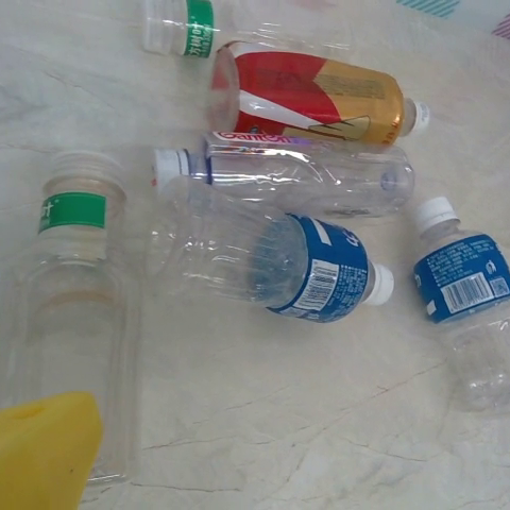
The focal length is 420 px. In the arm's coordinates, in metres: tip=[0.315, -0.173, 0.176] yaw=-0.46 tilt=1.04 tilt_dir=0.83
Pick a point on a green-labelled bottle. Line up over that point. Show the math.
Green-labelled bottle: pixel (185, 26)
Going straight down, the gripper lands at: (182, 460)
Error right in the image: about -0.045 m
Error up in the image: about 0.275 m
Image right, in the arm's axes = (cos(yaw), sin(yaw)) = (cos(-0.46), sin(-0.46)) = (0.896, -0.444)
Image up, in the arm's axes = (-sin(yaw), cos(yaw)) = (0.444, 0.896)
Move = error right * image right + error up * image up = -0.045 * (0.896, -0.444) + 0.275 * (0.444, 0.896) = (0.082, 0.266) m
Goal = tip + move = (0.315, -0.173) + (0.082, 0.266) = (0.397, 0.093) m
Distance to move = sqrt(0.082^2 + 0.266^2) = 0.278 m
Lined up to begin with (within 0.02 m)? 0.278 >= 0.02, so no
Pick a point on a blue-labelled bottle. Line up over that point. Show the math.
Blue-labelled bottle: pixel (291, 260)
Going straight down, the gripper lands at: (182, 460)
Error right in the image: about 0.034 m
Error up in the image: about 0.094 m
Image right, in the arm's axes = (cos(yaw), sin(yaw)) = (cos(-0.46), sin(-0.46)) = (0.896, -0.444)
Image up, in the arm's axes = (-sin(yaw), cos(yaw)) = (0.444, 0.896)
Move = error right * image right + error up * image up = 0.034 * (0.896, -0.444) + 0.094 * (0.444, 0.896) = (0.072, 0.069) m
Goal = tip + move = (0.315, -0.173) + (0.072, 0.069) = (0.387, -0.104) m
Distance to move = sqrt(0.072^2 + 0.069^2) = 0.100 m
Lined up to begin with (within 0.02 m)? 0.100 >= 0.02, so no
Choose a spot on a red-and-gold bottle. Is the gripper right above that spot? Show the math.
Red-and-gold bottle: pixel (311, 96)
Going straight down, the gripper lands at: (182, 460)
Error right in the image: about 0.043 m
Error up in the image: about 0.219 m
Image right, in the arm's axes = (cos(yaw), sin(yaw)) = (cos(-0.46), sin(-0.46)) = (0.896, -0.444)
Image up, in the arm's axes = (-sin(yaw), cos(yaw)) = (0.444, 0.896)
Move = error right * image right + error up * image up = 0.043 * (0.896, -0.444) + 0.219 * (0.444, 0.896) = (0.136, 0.177) m
Goal = tip + move = (0.315, -0.173) + (0.136, 0.177) = (0.451, 0.004) m
Distance to move = sqrt(0.136^2 + 0.177^2) = 0.223 m
Lined up (within 0.02 m)? 0.223 >= 0.02, so no
